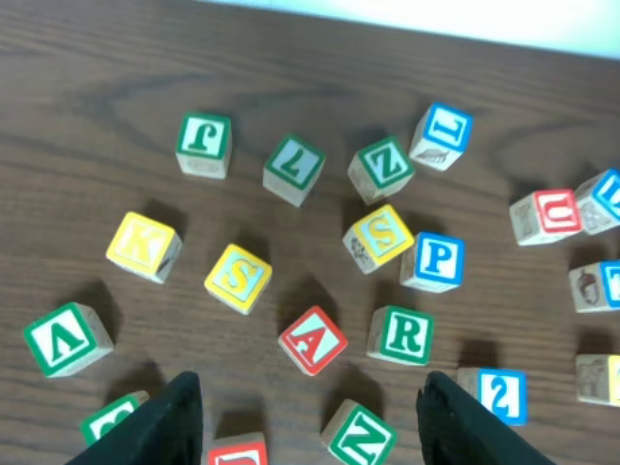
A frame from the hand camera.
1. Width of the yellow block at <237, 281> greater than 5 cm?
no
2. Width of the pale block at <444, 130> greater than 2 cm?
yes
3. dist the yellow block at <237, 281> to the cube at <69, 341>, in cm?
My estimate is 9.5 cm.
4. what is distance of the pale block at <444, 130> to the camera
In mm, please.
About 296 mm.
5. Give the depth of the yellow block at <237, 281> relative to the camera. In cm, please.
The depth is 25.4 cm.
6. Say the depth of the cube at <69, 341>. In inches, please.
Roughly 9.2 in from the viewpoint.
